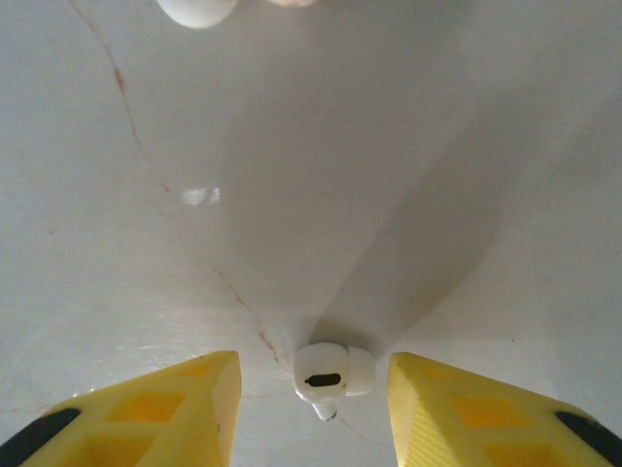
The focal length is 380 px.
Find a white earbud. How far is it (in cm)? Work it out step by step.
Pixel: (331, 372)
Opposite edges: (299, 396), (363, 350)
Size in the image = sqrt((363 - 299)^2 + (396 - 350)^2) = 79 px
True size ≈ 2.1 cm
Distance from the camera = focal length * true size / size in the image = 380 * 2.1 / 79 = 10.1 cm
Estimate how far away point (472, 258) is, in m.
0.081
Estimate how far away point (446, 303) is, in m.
0.090
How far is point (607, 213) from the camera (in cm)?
7.1
